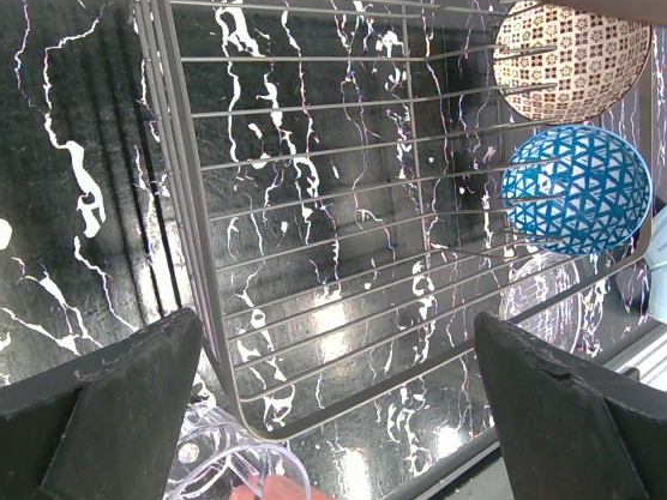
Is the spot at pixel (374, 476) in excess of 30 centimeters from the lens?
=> Yes
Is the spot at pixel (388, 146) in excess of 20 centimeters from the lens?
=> Yes
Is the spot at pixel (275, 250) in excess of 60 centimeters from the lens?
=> No
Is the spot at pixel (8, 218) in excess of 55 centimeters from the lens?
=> No
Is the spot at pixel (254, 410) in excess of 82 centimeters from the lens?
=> No
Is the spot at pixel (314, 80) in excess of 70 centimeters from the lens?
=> No
